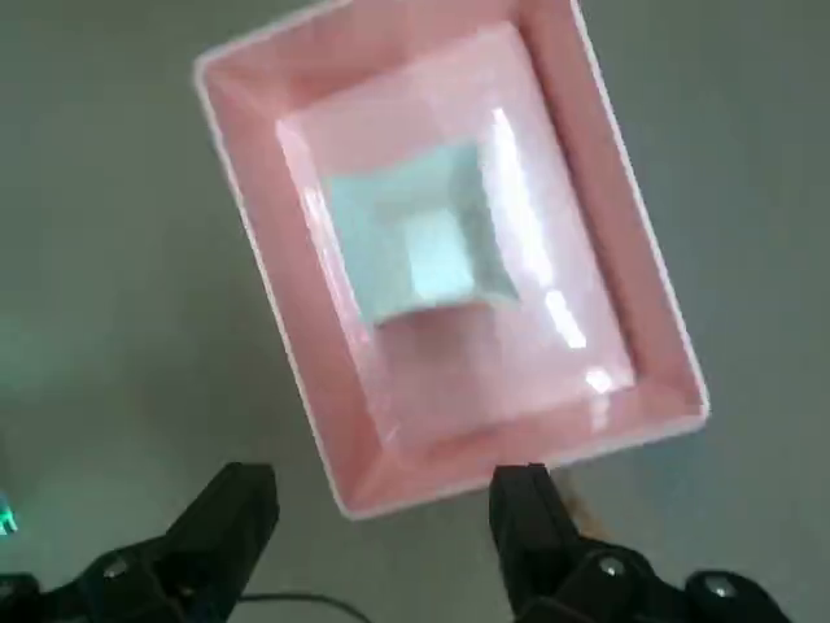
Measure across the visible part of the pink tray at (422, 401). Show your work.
True size ≈ 23.7 cm
Opposite edges: (269, 297), (631, 175)
Size in pixels = √((631 − 269)² + (297 − 175)²) = 382 px
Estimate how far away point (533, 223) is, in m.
0.398
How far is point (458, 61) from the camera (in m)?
0.399
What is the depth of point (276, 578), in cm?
44.4
